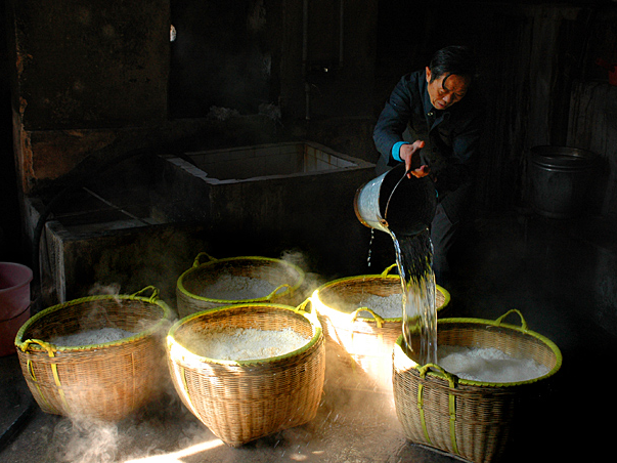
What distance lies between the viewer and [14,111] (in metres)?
5.88

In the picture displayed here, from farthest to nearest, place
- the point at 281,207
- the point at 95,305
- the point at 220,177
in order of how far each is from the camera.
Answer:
the point at 220,177 → the point at 281,207 → the point at 95,305

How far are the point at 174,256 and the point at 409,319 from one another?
84.1 inches

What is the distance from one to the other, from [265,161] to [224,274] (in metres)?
1.78

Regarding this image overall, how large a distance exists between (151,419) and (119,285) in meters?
1.25

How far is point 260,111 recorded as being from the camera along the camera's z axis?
21.8 ft

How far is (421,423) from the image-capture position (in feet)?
11.4

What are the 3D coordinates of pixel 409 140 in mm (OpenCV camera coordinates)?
(769, -687, 4801)

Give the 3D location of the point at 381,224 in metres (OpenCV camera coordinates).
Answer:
(0.44, -0.04, 3.85)

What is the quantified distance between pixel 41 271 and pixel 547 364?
404cm

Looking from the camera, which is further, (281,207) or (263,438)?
(281,207)

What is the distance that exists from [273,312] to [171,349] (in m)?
0.81

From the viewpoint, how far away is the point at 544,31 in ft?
22.8

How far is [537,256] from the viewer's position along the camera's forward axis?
676cm

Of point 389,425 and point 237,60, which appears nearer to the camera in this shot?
point 389,425

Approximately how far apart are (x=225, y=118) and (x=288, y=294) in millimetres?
2483

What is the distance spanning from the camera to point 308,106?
663cm

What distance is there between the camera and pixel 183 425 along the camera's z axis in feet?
12.8

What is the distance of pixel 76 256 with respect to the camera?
15.2 feet

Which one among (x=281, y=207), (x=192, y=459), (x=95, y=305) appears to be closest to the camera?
(x=192, y=459)

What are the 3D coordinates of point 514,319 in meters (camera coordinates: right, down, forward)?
(1.80, 0.77, 5.54)

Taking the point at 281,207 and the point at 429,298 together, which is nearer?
the point at 429,298

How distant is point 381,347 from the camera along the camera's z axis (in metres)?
3.96
